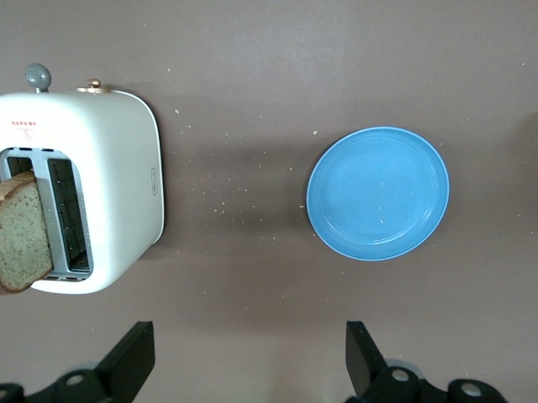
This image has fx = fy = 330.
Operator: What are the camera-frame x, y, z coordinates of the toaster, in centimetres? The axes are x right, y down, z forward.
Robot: -17.9, -6.3, 31.3
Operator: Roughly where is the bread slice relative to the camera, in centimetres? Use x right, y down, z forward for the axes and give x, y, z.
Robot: -24.5, 4.6, 32.2
